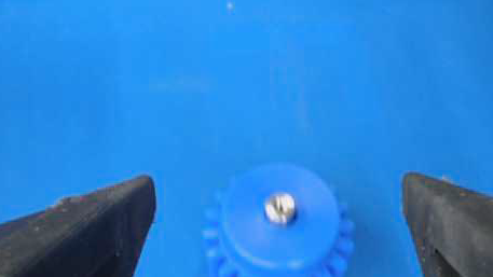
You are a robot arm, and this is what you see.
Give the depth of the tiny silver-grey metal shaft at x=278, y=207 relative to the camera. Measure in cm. 28 centimeters
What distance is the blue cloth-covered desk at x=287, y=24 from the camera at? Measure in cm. 39 centimeters
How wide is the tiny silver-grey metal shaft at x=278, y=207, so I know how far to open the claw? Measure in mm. 13 millimeters
